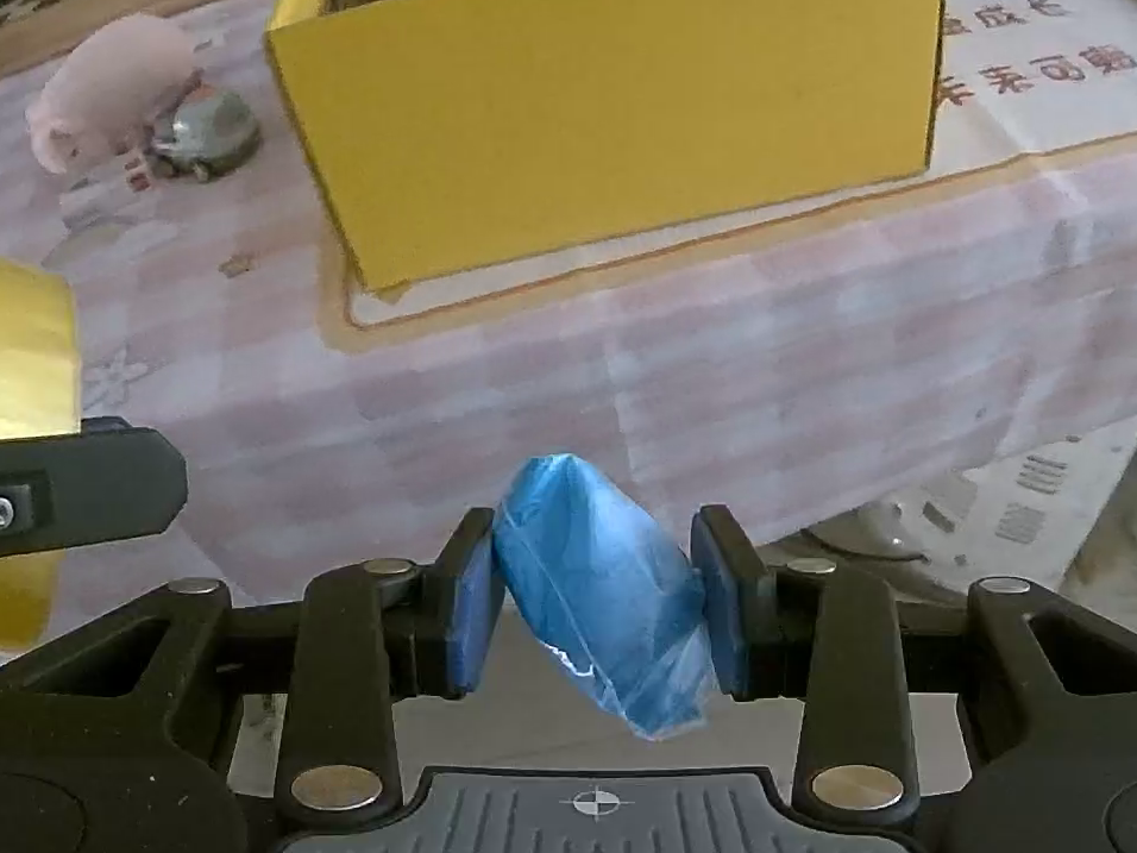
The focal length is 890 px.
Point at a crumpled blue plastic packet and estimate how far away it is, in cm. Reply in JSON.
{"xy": [604, 588], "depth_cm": 12.3}
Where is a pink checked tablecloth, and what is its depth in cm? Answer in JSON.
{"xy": [836, 326], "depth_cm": 33.6}
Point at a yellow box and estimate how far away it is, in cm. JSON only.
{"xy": [610, 112], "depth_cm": 30.8}
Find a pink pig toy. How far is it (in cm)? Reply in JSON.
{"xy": [111, 88], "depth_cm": 42.3}
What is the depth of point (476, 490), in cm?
36.2
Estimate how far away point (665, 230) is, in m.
0.347
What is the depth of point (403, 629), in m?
0.094
